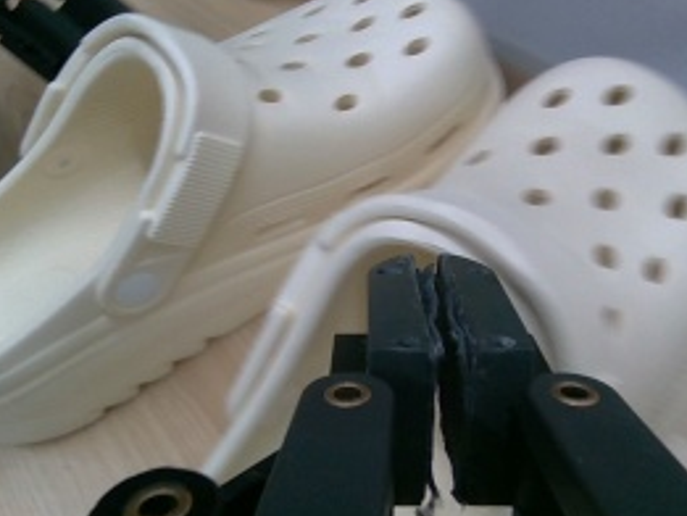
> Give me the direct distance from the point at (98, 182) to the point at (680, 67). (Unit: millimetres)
256 millimetres
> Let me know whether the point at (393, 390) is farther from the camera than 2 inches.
Yes
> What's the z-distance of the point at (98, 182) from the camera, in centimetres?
24 centimetres
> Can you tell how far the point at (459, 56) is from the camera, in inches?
8 inches
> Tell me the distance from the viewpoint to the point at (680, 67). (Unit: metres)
0.25 metres
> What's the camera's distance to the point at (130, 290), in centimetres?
19 centimetres
